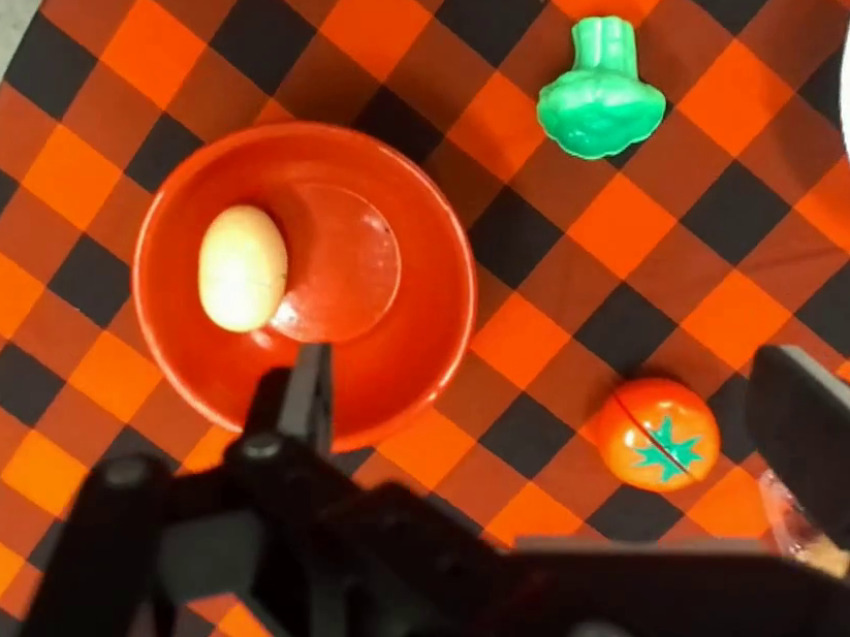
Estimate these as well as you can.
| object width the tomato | 5.7 cm. |
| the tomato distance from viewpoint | 36.8 cm. |
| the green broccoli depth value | 32.2 cm. |
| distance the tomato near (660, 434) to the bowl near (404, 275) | 14.9 cm. |
